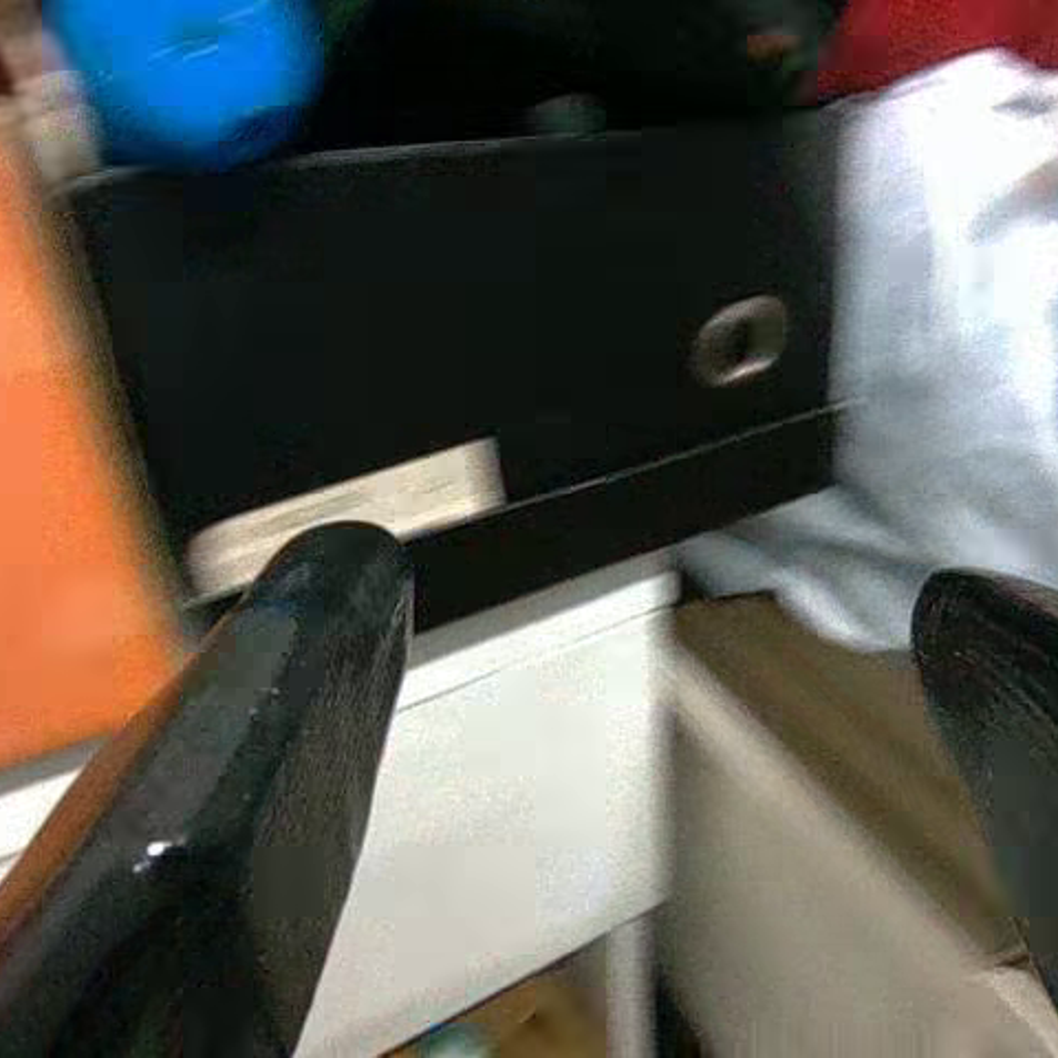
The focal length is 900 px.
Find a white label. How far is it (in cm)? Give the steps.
Position in the image: (452, 486)
Edges: (191, 566), (499, 472)
Apparent size = sqrt((499 - 191)^2 + (566 - 472)^2) = 322 px
Actual size ≈ 9.3 cm
Depth = focal length * actual size / apparent size = 900 * 9.3 / 322 = 26.0 cm
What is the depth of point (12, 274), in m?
0.20
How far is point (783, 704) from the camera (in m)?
0.33
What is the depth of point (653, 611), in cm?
35.4
